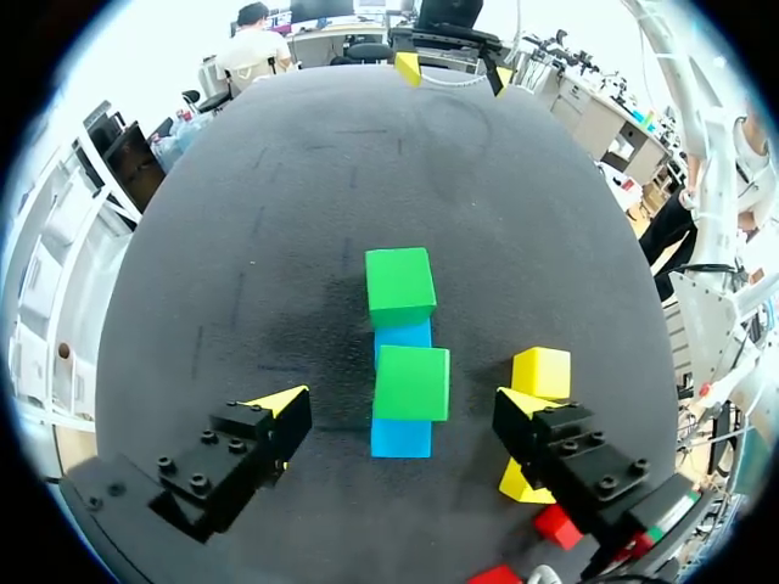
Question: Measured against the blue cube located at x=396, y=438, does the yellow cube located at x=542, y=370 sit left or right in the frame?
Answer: right

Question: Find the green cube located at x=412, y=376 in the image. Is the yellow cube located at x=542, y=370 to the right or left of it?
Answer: right

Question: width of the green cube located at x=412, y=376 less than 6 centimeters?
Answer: yes

